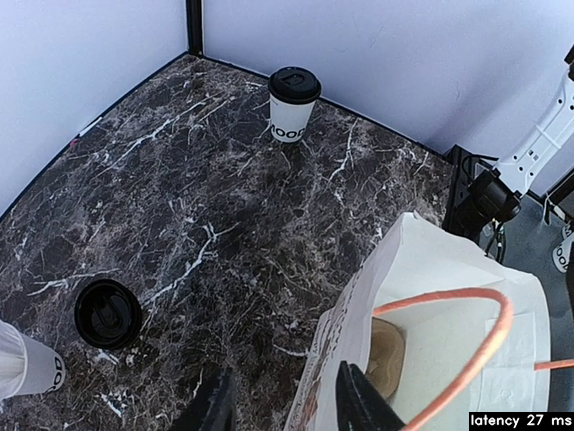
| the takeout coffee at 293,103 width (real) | 7.3 centimetres. |
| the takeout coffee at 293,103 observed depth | 46.5 centimetres. |
